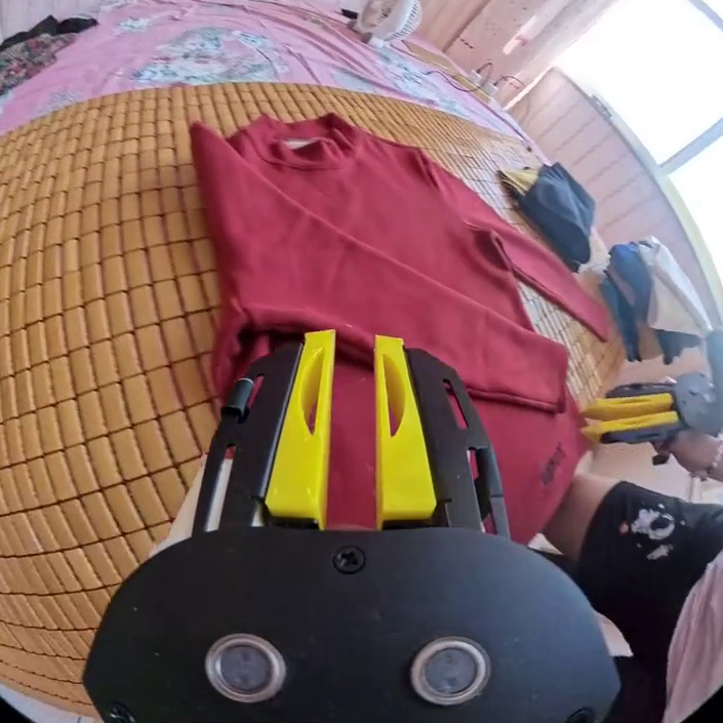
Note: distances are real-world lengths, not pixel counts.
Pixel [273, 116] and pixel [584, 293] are twenty-eight inches apart.
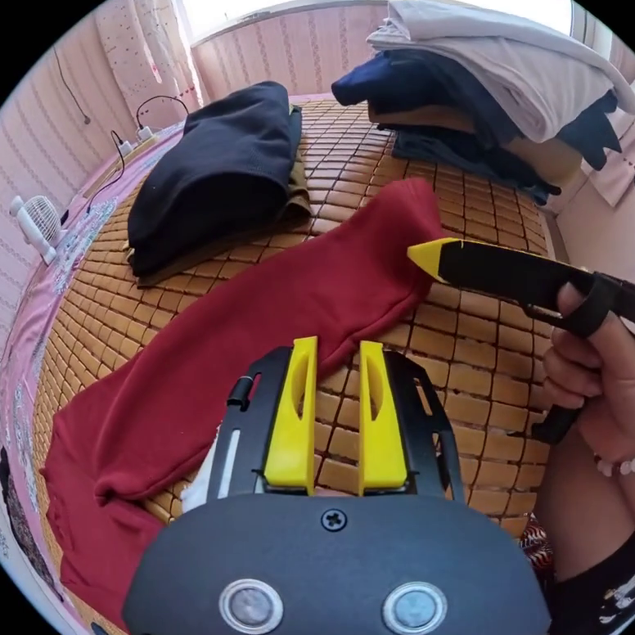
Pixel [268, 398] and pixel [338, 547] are two inches apart.
